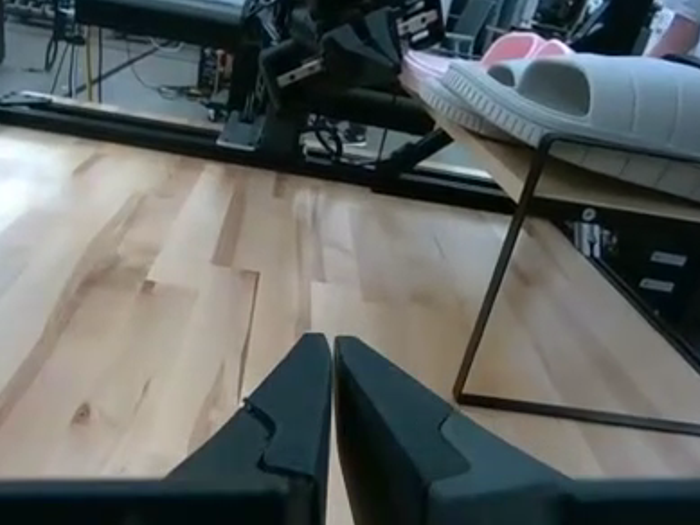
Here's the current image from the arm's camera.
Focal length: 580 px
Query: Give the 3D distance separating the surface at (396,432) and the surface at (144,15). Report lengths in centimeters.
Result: 140.4 cm
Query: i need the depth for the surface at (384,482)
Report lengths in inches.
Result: 2.9 in
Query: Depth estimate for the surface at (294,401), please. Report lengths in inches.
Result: 3.0 in
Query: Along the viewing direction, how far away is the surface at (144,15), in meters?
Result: 1.259 m
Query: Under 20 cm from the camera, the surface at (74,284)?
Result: no
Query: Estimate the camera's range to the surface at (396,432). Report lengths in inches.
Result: 2.7 in
